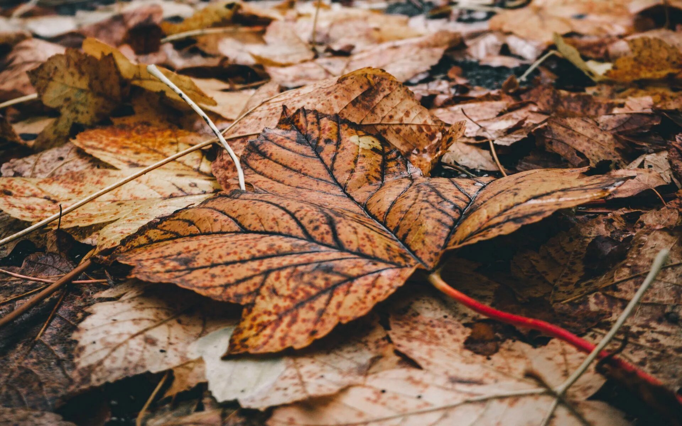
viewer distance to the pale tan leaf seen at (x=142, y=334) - 120 mm
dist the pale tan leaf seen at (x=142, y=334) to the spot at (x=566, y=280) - 112 mm
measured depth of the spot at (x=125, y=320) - 122 mm
